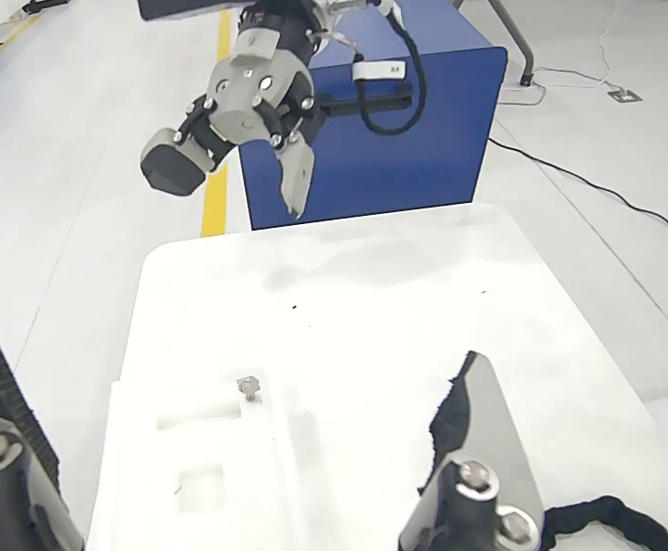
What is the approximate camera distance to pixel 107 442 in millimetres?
423

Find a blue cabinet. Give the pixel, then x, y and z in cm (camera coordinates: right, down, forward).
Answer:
(413,139), at (12.3, -21.7, 77.5)

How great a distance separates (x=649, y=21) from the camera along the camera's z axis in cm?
323.5

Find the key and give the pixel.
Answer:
(249,389)

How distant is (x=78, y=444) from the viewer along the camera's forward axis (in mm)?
1072

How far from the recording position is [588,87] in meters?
2.548

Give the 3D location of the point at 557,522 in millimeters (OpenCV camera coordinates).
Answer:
(199, 217, 403)

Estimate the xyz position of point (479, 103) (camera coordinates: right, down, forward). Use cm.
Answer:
(21.6, -25.8, 75.2)

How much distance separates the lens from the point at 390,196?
835 mm

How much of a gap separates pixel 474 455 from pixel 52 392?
1442 mm

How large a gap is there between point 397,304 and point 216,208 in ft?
4.603

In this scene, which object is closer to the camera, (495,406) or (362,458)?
(495,406)

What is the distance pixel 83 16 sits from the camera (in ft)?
14.757

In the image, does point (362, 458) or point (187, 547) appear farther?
point (362, 458)

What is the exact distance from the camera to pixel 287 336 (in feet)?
1.932

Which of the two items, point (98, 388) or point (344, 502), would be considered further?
point (98, 388)

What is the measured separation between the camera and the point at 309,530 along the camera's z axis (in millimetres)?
371

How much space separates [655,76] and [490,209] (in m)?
2.490

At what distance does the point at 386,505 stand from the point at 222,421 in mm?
187
